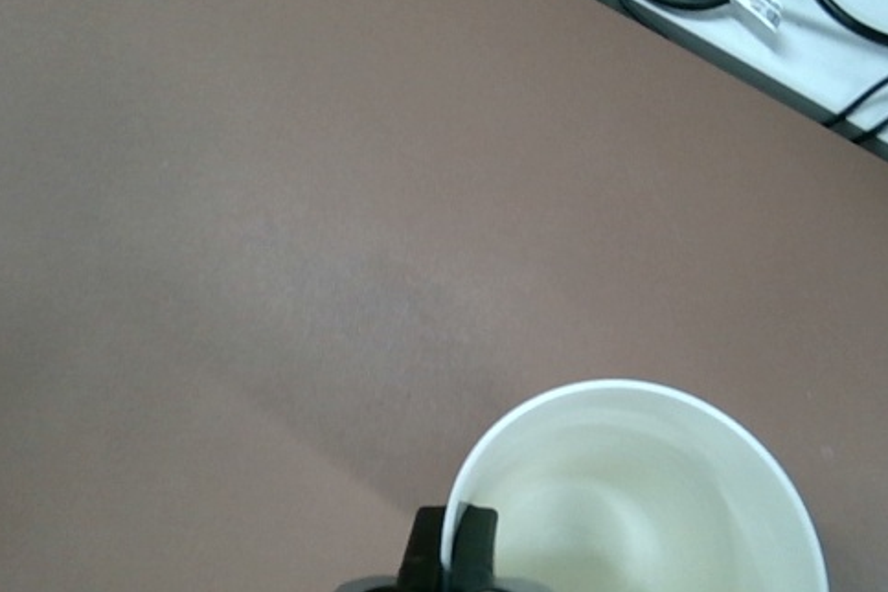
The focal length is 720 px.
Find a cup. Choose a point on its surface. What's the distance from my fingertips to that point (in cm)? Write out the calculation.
Where the fingertips would meet: pixel (453, 575), depth ~ 16.4 cm
Cup: pixel (633, 495), depth ~ 18.9 cm
Ahead = object depth - fingertip depth = 18.9 - 16.4 = 2.5 cm
Right of the fingertips ~ 4.6 cm
Down from the fingertips ~ -1.2 cm
Distance = sqrt(ahead**2 + right**2 + down**2) = sqrt(2.5**2 + 4.6**2 + (-1.2)**2) = 5.4 cm
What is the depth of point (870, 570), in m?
0.26
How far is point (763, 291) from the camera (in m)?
0.28
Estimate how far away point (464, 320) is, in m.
0.29
